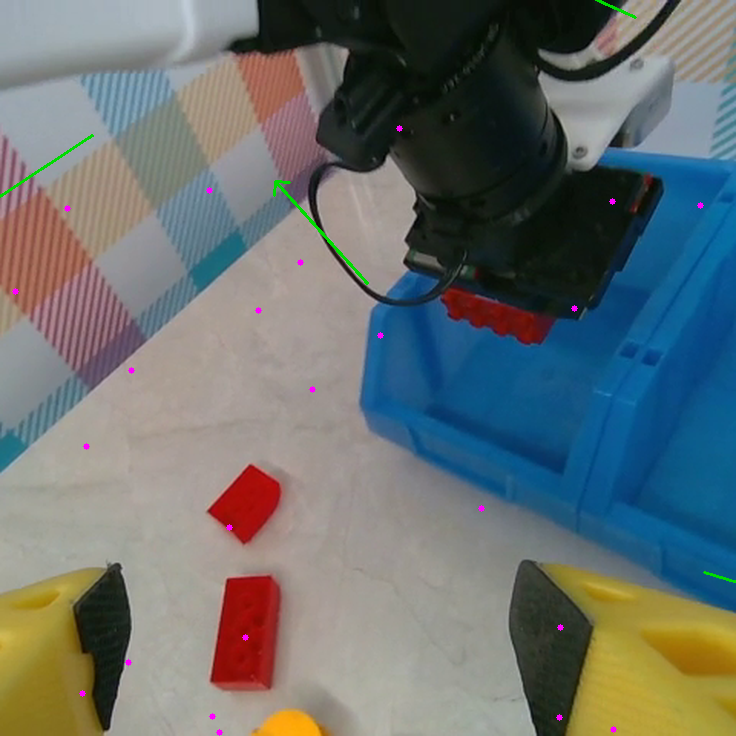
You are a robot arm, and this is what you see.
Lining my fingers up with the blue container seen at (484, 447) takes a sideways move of 10.3cm to the right.
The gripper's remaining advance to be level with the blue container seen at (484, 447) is 23.5cm.
